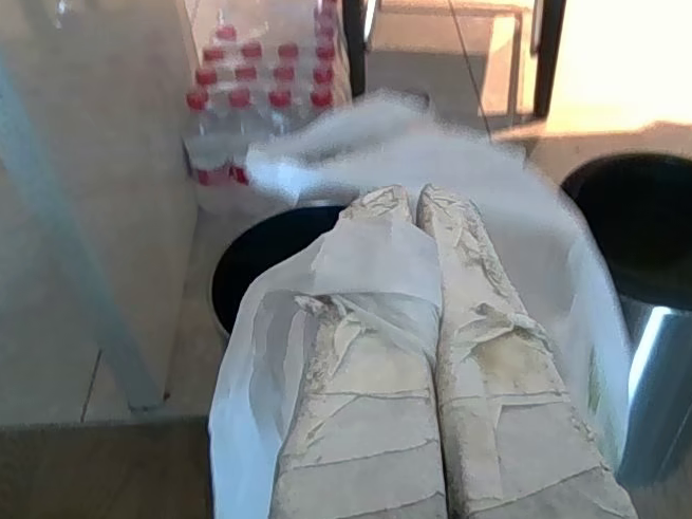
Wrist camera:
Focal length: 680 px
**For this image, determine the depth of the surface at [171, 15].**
around 1.051 m

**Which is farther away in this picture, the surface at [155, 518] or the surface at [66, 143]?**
the surface at [155, 518]

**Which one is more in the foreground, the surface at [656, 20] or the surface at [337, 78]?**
the surface at [337, 78]

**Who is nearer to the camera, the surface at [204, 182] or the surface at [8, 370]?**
the surface at [8, 370]

